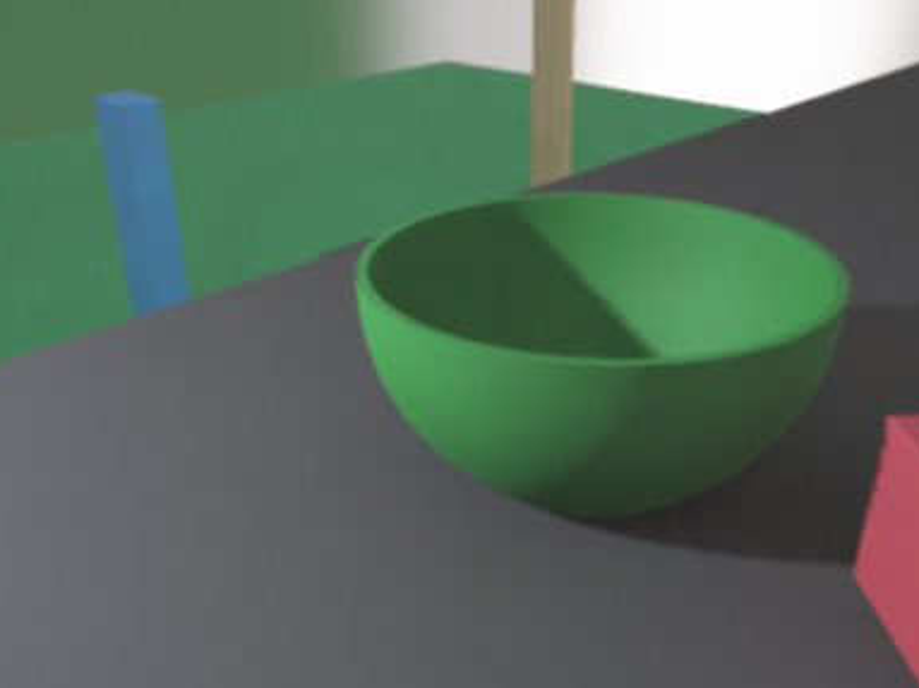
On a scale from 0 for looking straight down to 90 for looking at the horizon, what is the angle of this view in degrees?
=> 66°
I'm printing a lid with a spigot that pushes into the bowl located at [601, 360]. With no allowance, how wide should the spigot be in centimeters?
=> 16.1 cm
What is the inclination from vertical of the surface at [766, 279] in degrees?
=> 10°
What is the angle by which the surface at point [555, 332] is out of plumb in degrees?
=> 37°
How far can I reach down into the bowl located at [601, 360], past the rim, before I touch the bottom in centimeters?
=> 7.6 cm
